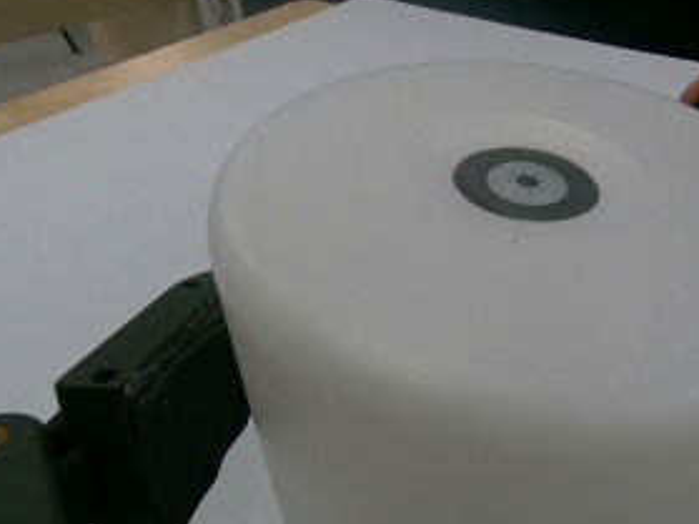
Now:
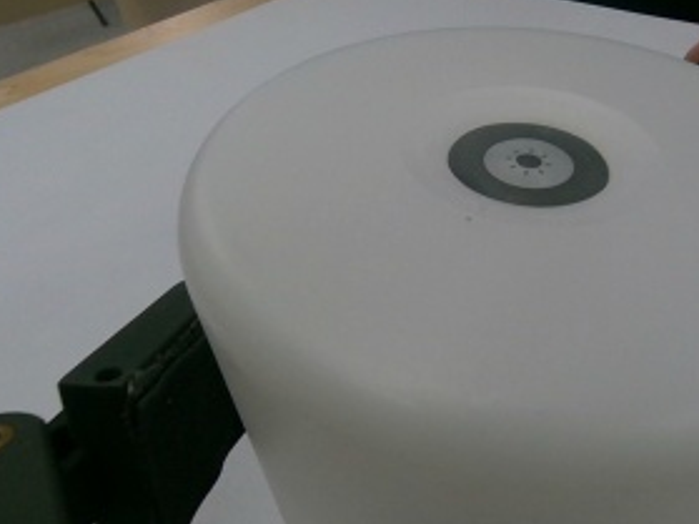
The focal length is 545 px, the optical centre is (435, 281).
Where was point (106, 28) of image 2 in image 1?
[79, 56]
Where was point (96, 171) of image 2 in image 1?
[113, 194]
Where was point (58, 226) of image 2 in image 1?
[80, 248]
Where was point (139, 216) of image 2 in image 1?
[162, 238]
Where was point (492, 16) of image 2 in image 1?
[487, 49]
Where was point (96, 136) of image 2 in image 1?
[110, 159]
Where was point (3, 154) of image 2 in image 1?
[16, 176]
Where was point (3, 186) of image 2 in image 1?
[19, 208]
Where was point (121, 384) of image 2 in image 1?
on the gripper
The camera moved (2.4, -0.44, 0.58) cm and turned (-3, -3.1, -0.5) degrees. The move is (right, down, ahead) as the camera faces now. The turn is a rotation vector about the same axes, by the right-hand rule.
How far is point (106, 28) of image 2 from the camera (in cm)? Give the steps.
In image 1: (79, 56)
Lens distortion: small
With the camera's turn undone = (79, 56) rotated by (3, 3.1, 0.5) degrees = (114, 27)
Shift in x = 114 - 106 = 8 px, too small to triangulate
Estimated depth ≈ 200.0 cm
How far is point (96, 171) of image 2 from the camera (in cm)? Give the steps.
In image 1: (113, 194)
Lens distortion: small
With the camera's turn undone = (113, 194) rotated by (3, 3.1, 0.5) degrees = (150, 165)
Shift in x = 150 - 96 = 54 px
Pixels from centre = 150 - 435 = -285 px
Depth = (focal length × move right - pixels from centre × move ahead) / shift = (545 × 2.4 - (-285) × 0.58) / 54 = (1308 - (-165.3)) / 54 = 1473.3 / 54 = 27.3 cm
